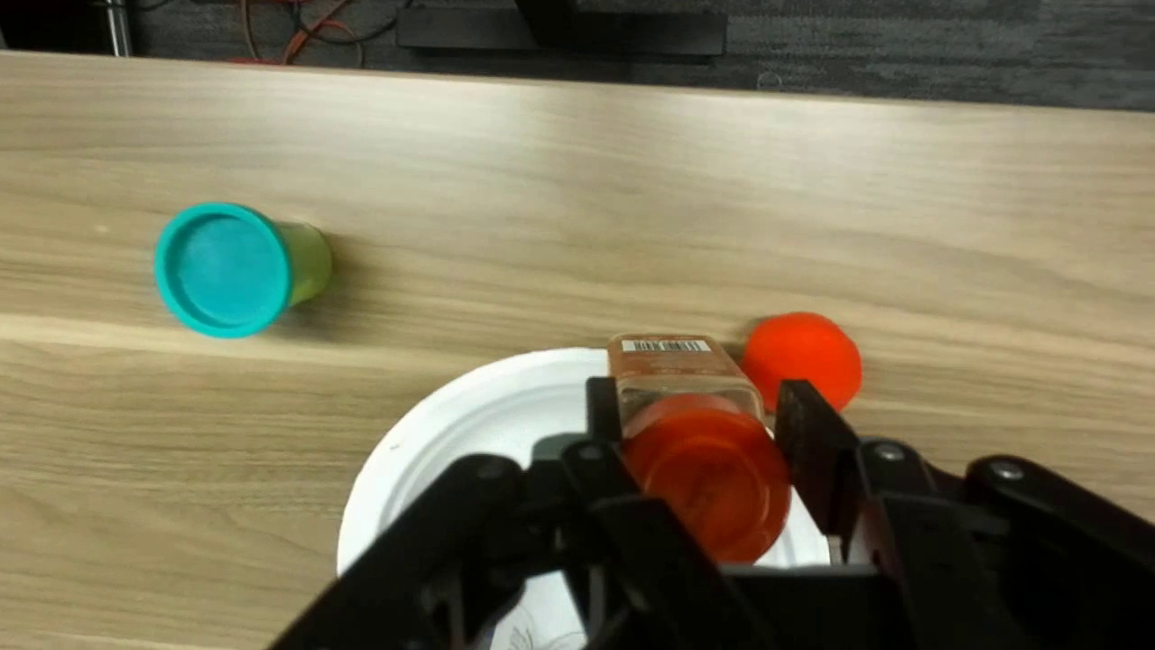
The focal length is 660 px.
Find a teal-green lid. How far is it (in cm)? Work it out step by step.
Pixel: (222, 269)
Endpoints: (154, 270), (291, 270)
Size in pixels = 291 - 154 = 137 px
True size: about 5.2 cm
Depth = focal length * true size / size in pixels = 660 * 5.2 / 137 = 25.1 cm
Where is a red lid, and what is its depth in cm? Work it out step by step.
Pixel: (704, 457)
Endpoints: (651, 405), (780, 533)
Size in pixels = sqrt((780 - 651)^2 + (533 - 405)^2) = 182 px
True size: about 4.3 cm
Depth = focal length * true size / size in pixels = 660 * 4.3 / 182 = 15.6 cm
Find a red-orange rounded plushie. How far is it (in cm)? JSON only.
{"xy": [799, 348], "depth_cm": 24.8}
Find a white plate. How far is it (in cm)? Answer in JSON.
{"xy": [511, 403], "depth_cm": 28.9}
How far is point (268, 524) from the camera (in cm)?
32.1
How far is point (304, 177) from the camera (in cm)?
29.1
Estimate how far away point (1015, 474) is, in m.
0.116
